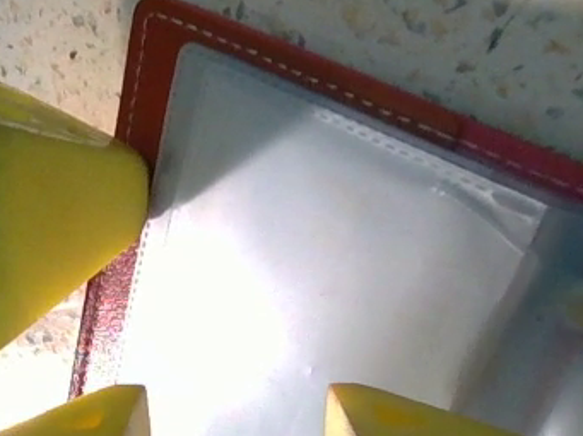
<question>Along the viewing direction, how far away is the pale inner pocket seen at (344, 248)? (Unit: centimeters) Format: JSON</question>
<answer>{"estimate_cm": 9.8}</answer>
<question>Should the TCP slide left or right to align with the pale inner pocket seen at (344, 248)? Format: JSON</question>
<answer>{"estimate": "right"}</answer>
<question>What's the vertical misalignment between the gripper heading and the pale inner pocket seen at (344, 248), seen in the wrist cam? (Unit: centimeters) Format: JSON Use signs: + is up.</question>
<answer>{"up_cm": 1.8}</answer>
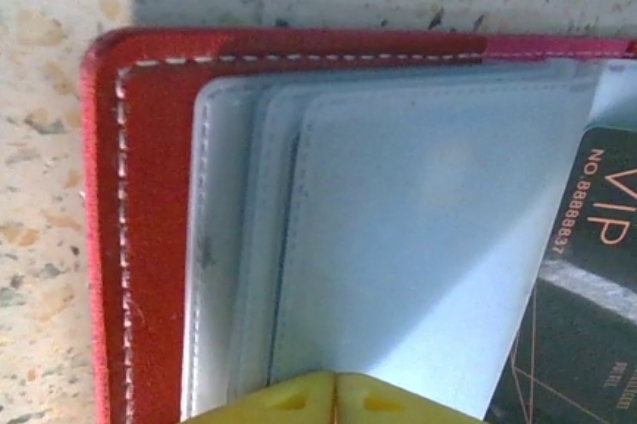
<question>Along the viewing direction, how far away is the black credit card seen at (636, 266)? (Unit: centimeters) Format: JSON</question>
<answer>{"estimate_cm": 12.7}</answer>
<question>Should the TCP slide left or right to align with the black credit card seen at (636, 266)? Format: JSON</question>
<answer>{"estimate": "right"}</answer>
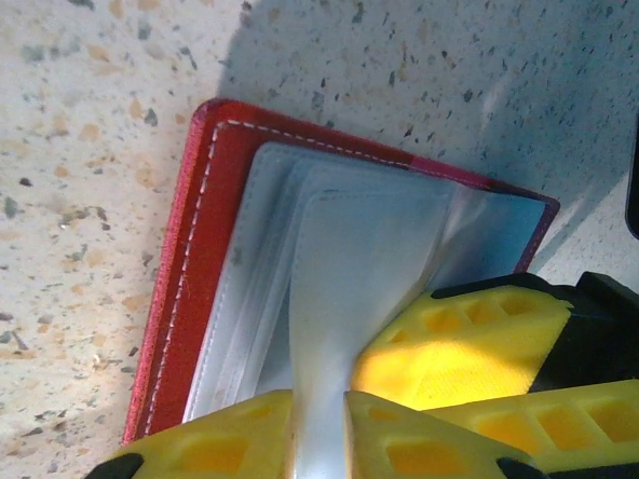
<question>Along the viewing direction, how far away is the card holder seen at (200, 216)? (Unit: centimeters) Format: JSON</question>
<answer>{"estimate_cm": 7.5}</answer>
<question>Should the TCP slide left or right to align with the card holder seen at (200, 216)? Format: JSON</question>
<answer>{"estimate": "left"}</answer>
